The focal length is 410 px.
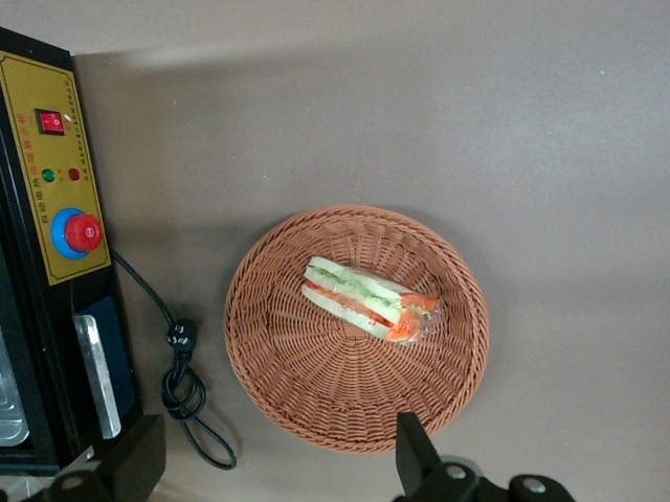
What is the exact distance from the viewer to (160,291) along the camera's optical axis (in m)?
0.531

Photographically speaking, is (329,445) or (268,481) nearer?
(329,445)

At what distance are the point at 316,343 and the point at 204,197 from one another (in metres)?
0.227

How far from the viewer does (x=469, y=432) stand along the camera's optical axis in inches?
19.84

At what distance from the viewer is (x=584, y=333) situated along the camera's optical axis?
0.462 metres

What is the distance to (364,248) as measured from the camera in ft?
1.543

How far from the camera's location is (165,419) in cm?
56.5

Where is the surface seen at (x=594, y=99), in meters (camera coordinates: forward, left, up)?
(0.418, -0.266, 0.162)

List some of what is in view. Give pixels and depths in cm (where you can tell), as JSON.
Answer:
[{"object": "basket", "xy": [303, 387], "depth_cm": 49.5}, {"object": "coiled black cable", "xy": [183, 383]}]

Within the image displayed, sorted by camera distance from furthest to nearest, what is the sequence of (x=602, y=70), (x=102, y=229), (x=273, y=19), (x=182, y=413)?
(x=182, y=413) → (x=102, y=229) → (x=273, y=19) → (x=602, y=70)

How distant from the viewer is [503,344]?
0.479 metres

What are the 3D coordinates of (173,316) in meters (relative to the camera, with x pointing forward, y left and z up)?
(0.534, 0.217, -0.079)

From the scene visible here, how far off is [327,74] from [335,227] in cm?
17.3

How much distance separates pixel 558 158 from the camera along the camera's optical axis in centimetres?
43.4

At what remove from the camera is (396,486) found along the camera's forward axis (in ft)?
1.711

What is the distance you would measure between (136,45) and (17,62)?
0.129 meters

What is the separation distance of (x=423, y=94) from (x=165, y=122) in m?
0.307

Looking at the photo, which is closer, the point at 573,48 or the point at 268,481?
the point at 573,48
